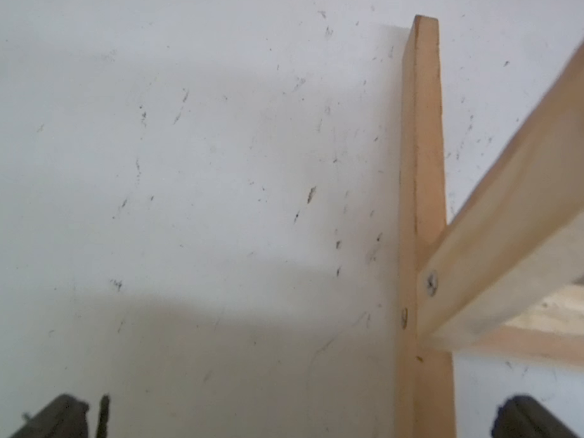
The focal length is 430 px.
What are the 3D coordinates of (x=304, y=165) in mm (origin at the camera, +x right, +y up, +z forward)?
(6, 23, 187)

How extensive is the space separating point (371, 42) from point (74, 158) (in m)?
0.158

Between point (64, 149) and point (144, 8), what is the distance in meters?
0.099

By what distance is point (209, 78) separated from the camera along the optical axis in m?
0.211

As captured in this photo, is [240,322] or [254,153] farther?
[254,153]

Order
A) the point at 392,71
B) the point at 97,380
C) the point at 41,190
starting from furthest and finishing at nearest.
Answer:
the point at 392,71 → the point at 41,190 → the point at 97,380

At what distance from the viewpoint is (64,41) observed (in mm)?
228

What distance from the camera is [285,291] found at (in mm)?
162

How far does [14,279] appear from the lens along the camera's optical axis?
0.541ft

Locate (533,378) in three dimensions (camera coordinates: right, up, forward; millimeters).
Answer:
(82, -50, 149)

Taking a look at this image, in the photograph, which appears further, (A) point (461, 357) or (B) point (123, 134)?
(B) point (123, 134)

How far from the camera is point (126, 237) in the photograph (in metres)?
0.173

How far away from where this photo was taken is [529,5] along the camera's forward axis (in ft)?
0.779

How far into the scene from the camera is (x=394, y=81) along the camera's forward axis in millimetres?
210

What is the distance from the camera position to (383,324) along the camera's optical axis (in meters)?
0.157

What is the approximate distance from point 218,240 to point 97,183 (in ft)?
0.198

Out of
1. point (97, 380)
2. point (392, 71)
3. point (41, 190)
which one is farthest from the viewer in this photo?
point (392, 71)

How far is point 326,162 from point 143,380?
0.106m

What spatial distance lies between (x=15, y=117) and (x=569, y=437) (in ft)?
0.773

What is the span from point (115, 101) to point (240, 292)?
0.114 m

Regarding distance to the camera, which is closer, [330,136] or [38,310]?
[38,310]

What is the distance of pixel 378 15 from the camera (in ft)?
0.767

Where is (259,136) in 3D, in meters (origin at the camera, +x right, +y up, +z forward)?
(-0.015, 0.036, 0.194)
